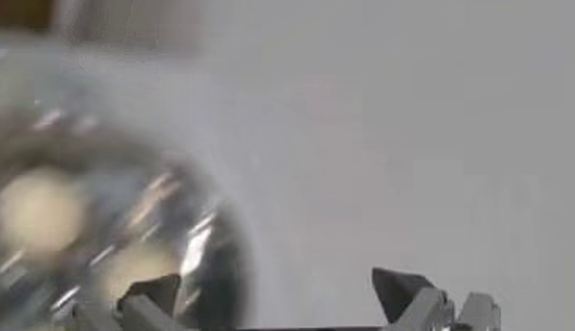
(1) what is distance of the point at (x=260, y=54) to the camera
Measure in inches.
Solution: I'd say 31.9 in.
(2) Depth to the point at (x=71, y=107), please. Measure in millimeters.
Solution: Estimated at 787 mm.
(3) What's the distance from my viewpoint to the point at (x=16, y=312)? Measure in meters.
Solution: Estimated at 0.396 m.
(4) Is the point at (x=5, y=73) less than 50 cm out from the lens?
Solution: No.
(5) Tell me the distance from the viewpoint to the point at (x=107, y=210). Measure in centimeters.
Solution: The point at (x=107, y=210) sits about 49.3 cm away.
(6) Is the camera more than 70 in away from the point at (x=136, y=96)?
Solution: No.
